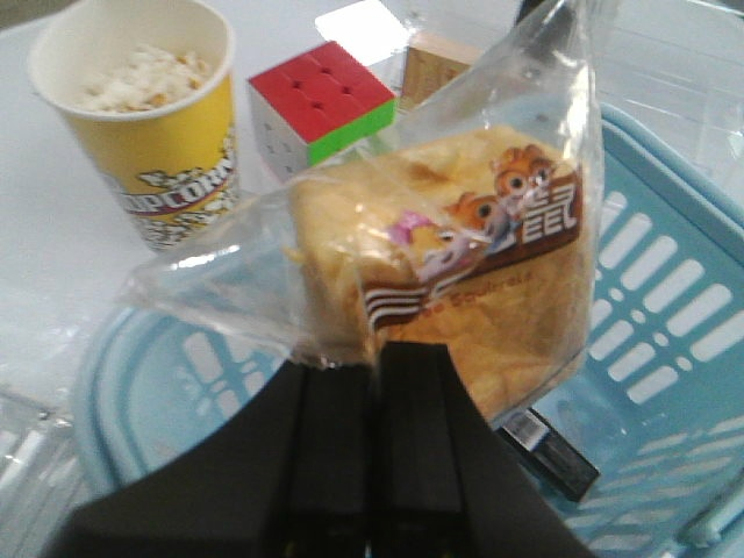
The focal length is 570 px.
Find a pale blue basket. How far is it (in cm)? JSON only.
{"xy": [662, 291], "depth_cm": 34.3}
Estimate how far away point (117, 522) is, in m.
0.063
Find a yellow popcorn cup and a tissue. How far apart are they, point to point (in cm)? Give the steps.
Yellow popcorn cup: pixel (145, 116), depth ≈ 32.8 cm
Tissue: pixel (552, 451), depth ≈ 34.4 cm
Gap across the image ≈ 30.9 cm
Depth gap = 34.4 - 32.8 = 1.6 cm
Straight-line distance = sqrt(gap across the image^2 + depth gap^2) = sqrt(30.9^2 + 1.6^2) = 30.9 cm
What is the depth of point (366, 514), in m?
0.073
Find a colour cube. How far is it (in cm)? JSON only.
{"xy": [320, 105], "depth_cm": 45.7}
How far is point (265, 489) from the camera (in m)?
0.069
